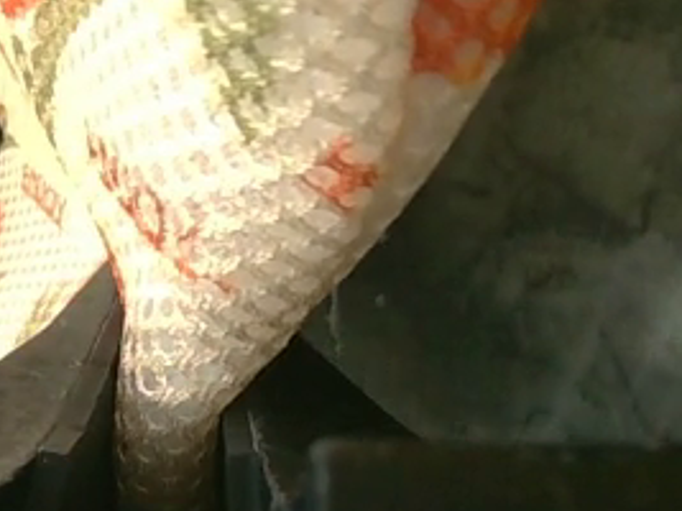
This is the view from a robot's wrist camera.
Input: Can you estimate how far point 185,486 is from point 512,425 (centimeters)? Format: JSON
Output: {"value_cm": 4}
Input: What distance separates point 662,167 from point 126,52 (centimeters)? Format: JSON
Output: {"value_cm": 5}
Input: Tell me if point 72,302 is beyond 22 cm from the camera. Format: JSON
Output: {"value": false}
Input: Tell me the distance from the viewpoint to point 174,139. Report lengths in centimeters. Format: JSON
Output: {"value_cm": 8}
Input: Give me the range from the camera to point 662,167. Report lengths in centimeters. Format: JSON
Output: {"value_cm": 10}
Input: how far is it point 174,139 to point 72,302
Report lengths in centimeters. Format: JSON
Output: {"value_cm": 4}
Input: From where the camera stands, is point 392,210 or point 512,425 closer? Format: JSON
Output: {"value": "point 392,210"}
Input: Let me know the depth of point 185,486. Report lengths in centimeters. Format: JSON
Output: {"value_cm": 10}
